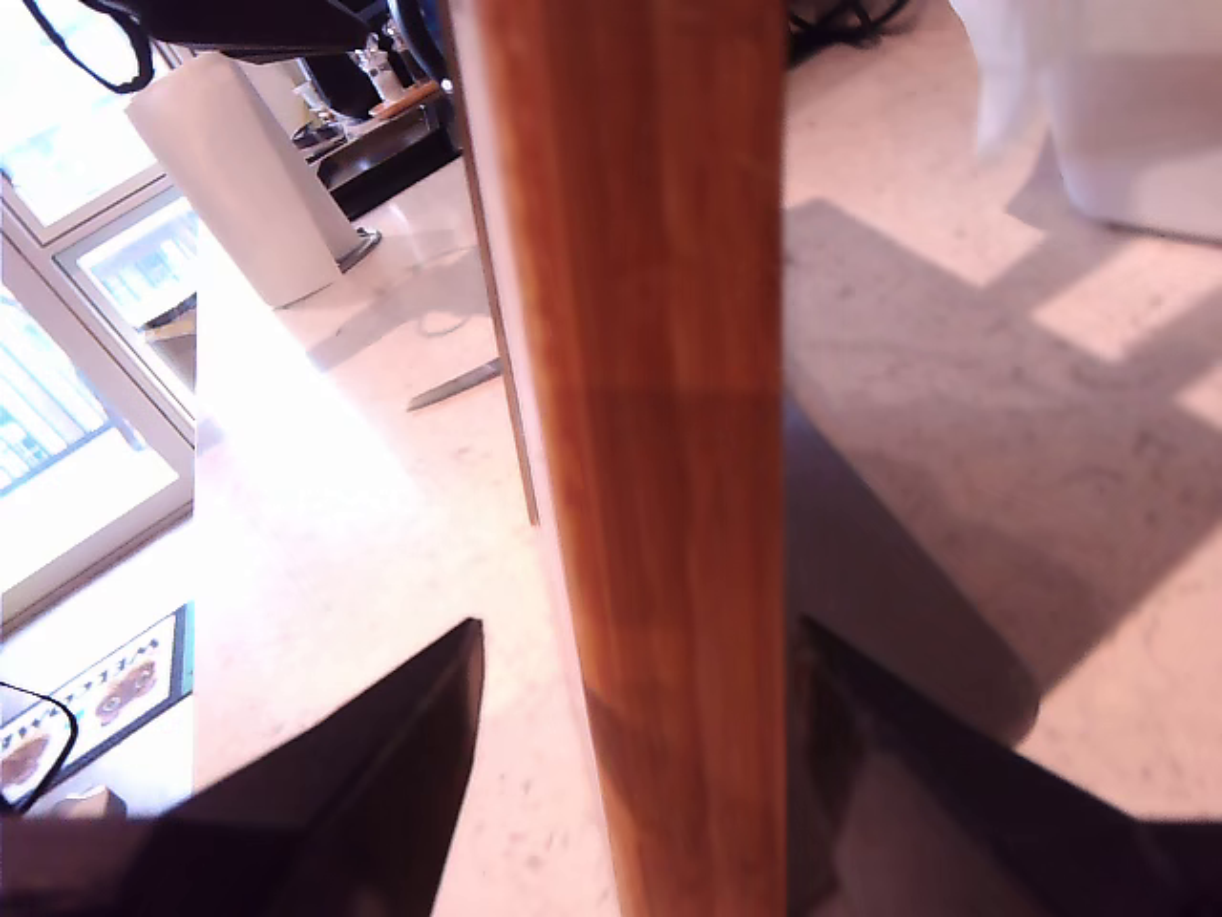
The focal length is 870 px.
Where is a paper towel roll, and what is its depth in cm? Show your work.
Pixel: (201, 119)
Edges: (198, 213), (293, 145)
Span in pixels = √((293 - 198)² + (213 - 145)²) = 117 px
True span ≈ 10.9 cm
Distance from the camera = focal length × true span / span in pixels = 870 × 10.9 / 117 = 81.1 cm
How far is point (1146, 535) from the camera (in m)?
0.247
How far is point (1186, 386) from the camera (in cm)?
28.3
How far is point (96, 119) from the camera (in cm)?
238.9
